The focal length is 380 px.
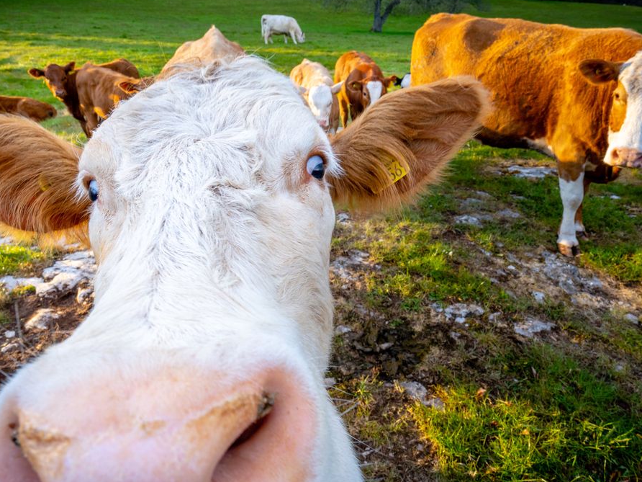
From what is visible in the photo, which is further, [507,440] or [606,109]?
[606,109]

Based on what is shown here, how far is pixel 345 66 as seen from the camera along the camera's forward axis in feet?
36.4

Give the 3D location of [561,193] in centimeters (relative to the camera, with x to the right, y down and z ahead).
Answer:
(295, -58, 491)

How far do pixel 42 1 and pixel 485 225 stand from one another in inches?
1758

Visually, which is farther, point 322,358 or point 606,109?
point 606,109

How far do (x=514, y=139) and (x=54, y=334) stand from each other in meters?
6.16

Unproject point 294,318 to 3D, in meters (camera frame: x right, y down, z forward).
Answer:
(-0.10, 0.29, 1.38)

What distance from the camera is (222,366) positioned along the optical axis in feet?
2.60

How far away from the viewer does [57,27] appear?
2194cm

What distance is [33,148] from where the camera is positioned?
2.17 metres

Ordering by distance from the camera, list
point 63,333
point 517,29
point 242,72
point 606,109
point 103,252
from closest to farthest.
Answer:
point 103,252, point 242,72, point 63,333, point 606,109, point 517,29

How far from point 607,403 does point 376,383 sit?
1.68 meters

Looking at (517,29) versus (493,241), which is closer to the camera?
(493,241)

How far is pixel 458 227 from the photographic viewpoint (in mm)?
5295

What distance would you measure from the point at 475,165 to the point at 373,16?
37.0m

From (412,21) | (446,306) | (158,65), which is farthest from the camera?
(412,21)

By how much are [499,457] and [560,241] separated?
127 inches

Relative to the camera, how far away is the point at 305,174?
1.67 metres

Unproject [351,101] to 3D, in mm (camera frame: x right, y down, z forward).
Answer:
(677, -3218, 8948)

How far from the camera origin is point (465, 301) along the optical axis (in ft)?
13.0

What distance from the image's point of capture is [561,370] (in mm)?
3163

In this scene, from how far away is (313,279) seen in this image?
5.11 feet

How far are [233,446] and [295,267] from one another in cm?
70
